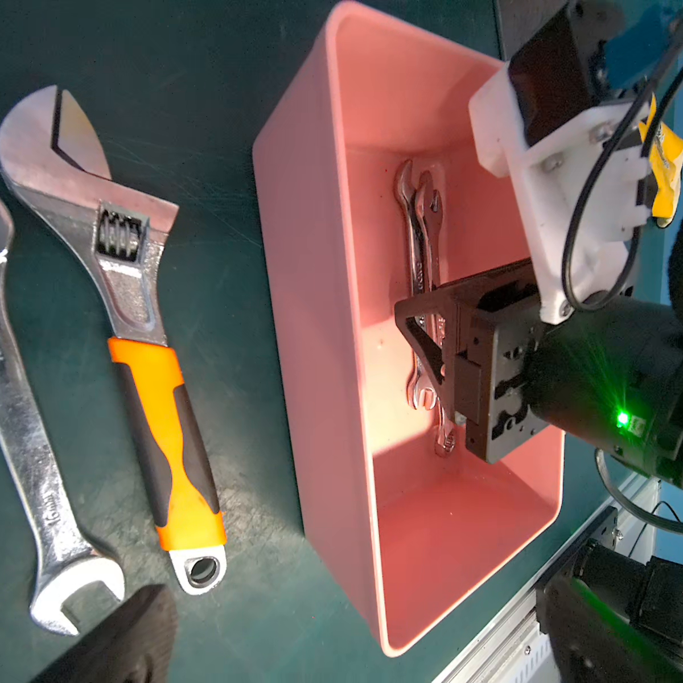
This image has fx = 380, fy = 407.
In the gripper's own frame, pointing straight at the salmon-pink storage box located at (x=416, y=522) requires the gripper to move down.
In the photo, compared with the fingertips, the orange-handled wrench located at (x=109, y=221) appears higher.
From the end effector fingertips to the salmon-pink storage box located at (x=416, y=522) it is 6.6 inches.
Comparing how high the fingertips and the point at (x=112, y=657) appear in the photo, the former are higher.
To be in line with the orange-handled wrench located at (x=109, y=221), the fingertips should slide 3.8 inches left.
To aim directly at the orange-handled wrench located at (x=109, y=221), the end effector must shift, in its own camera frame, up.
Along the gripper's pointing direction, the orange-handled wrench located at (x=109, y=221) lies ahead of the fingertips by 3.5 inches.
